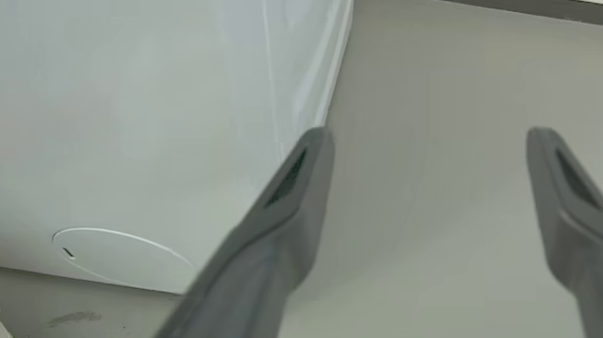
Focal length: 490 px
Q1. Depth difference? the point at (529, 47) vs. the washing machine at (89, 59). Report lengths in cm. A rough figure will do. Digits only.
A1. 49

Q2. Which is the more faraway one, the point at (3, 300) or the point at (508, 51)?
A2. point at (508, 51)

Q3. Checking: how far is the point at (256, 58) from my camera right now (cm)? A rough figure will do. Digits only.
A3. 30

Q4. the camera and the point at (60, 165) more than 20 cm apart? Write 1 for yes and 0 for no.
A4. 1

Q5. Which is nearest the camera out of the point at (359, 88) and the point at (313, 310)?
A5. point at (313, 310)

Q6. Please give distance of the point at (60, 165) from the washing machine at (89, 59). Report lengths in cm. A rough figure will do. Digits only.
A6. 11

